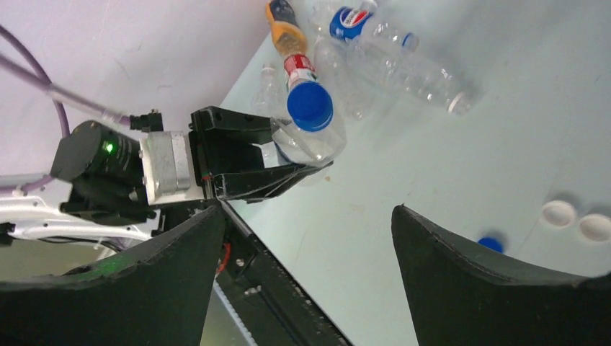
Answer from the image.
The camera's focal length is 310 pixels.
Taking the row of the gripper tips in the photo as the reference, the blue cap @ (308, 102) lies above it.
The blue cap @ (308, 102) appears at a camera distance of 21 centimetres.
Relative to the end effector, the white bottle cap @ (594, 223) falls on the right.
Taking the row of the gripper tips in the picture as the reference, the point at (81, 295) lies below it.
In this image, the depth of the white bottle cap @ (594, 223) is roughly 34 centimetres.
